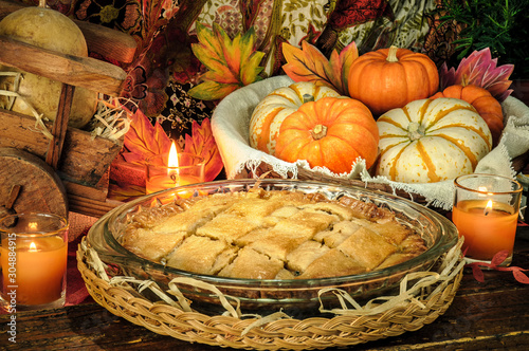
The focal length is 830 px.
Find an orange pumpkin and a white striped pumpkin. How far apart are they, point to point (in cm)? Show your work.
Orange pumpkin: at (329, 134), depth ≈ 75.2 cm
White striped pumpkin: at (432, 141), depth ≈ 76.1 cm
Gap across the image ≈ 9.5 cm
Depth gap = 76.1 − 75.2 = 0.9 cm
Straight-line distance = √(gap across the image² + depth gap²) = √(9.5² + 0.9²) = 9.5 cm
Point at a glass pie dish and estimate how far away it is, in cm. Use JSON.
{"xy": [272, 290], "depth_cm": 48.4}
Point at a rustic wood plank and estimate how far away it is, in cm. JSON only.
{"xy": [59, 126], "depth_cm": 63.9}
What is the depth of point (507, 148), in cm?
74.5
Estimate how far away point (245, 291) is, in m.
0.492
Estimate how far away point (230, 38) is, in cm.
88.2
